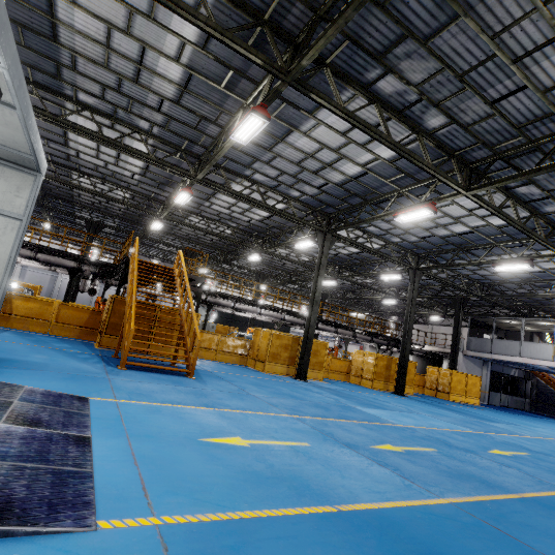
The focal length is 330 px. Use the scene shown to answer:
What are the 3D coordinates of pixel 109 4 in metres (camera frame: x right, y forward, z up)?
(-4.35, 8.48, 6.97)

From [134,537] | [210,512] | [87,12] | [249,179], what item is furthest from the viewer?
[249,179]

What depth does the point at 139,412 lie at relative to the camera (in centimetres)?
553

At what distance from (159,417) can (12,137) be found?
560 cm

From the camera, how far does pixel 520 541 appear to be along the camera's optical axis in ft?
12.7

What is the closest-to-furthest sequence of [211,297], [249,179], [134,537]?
1. [134,537]
2. [249,179]
3. [211,297]

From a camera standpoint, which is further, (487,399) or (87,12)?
(487,399)

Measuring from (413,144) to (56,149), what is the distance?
677 inches

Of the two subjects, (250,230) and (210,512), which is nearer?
(210,512)

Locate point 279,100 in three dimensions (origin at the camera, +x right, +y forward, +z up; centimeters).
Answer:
(3, 1082, 565)

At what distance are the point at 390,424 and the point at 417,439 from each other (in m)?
1.42

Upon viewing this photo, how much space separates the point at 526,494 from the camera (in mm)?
5726

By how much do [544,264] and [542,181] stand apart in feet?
33.1

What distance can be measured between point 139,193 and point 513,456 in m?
21.5

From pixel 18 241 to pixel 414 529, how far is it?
27.5 feet

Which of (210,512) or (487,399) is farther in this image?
(487,399)

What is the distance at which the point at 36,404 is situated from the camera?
4.59m

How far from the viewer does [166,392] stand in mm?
7600

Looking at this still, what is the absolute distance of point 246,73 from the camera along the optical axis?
996 centimetres

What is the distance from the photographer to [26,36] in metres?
9.94

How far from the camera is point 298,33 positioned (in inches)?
333

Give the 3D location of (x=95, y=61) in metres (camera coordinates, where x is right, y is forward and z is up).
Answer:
(-5.82, 10.44, 6.85)

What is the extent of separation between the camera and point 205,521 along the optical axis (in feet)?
9.26
